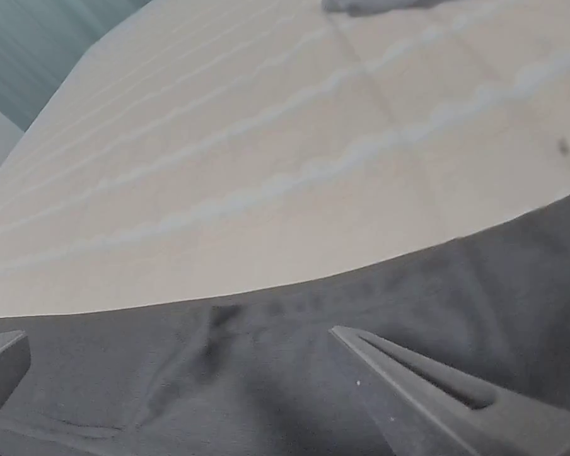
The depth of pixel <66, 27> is 126.9 cm.
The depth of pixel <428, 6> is 22.9 cm.
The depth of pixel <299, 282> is 16.6 cm.
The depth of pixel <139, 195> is 26.8 cm.
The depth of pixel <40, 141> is 58.8 cm.
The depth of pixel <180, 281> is 19.6 cm.
